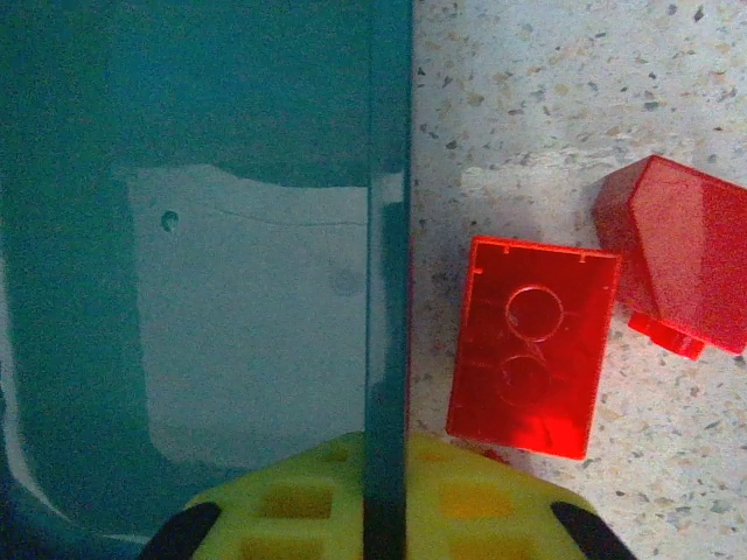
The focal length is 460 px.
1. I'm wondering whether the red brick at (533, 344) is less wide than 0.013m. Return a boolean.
False
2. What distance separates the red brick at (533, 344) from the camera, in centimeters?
About 10.3cm
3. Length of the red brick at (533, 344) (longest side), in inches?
About 1.9in
